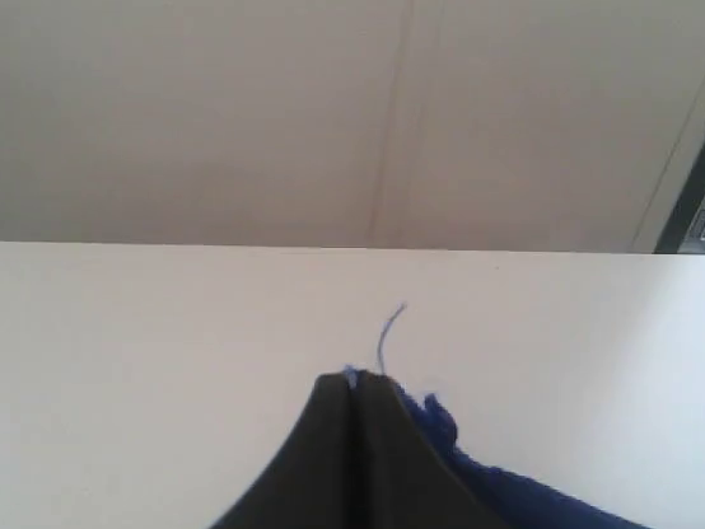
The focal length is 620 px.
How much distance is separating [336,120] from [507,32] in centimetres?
25.4

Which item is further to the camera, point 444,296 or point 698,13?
point 698,13

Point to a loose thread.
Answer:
(386, 331)

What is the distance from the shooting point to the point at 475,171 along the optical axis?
947mm

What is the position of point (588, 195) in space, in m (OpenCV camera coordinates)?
(0.381, -0.112, 1.020)

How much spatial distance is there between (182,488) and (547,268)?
54.4 centimetres

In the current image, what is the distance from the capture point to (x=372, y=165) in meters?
0.902

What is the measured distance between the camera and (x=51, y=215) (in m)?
0.834

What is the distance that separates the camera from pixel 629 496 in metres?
0.523

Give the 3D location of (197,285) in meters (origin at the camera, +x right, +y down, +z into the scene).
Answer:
(-0.177, 0.024, 0.716)

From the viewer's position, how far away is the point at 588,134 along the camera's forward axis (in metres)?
0.952

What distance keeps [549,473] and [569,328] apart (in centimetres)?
22.6

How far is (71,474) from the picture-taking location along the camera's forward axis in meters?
0.485

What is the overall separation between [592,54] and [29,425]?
819 mm

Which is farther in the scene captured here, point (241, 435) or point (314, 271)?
point (314, 271)

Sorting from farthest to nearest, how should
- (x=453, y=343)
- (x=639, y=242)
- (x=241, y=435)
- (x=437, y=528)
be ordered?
(x=639, y=242) > (x=453, y=343) > (x=241, y=435) > (x=437, y=528)

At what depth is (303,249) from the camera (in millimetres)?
805

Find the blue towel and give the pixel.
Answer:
[550, 524]

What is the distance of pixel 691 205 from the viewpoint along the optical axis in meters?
1.058
